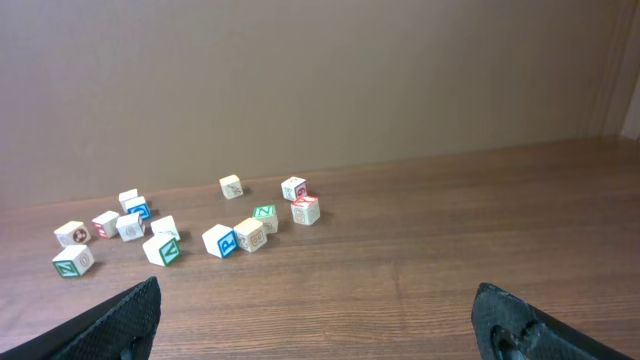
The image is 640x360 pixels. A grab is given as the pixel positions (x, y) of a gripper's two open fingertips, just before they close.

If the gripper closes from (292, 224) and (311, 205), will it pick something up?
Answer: Yes

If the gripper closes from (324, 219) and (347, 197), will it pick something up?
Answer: No

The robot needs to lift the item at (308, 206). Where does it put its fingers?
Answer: [[300, 229], [325, 205]]

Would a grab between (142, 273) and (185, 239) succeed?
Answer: Yes

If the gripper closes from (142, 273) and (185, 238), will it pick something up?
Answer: Yes

